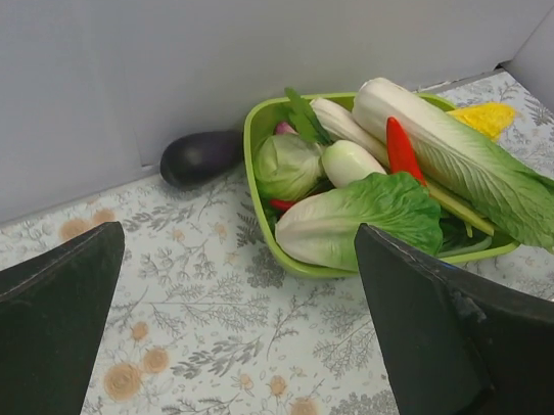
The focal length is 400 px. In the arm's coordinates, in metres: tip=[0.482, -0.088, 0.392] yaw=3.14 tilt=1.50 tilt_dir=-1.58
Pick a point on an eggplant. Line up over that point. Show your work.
Eggplant: pixel (197, 157)
Going straight down, the gripper lands at: (209, 391)
Error right in the picture ≈ -0.032 m
Error up in the picture ≈ 0.273 m
Picture right, in the arm's axes = (cos(yaw), sin(yaw)) = (cos(3.14), sin(3.14)) = (-1.000, 0.002)
Picture up, in the arm's axes = (-sin(yaw), cos(yaw)) = (-0.002, -1.000)
Move = error right × picture right + error up × picture up = -0.032 × (-1.000, 0.002) + 0.273 × (-0.002, -1.000) = (0.031, -0.273) m
Goal = tip + move = (0.482, -0.088) + (0.031, -0.273) = (0.513, -0.361) m
Length of the move = √(0.031² + (-0.273)²) = 0.275 m
Lined up before moving (within 0.02 m)? 0.275 ≥ 0.02, so no
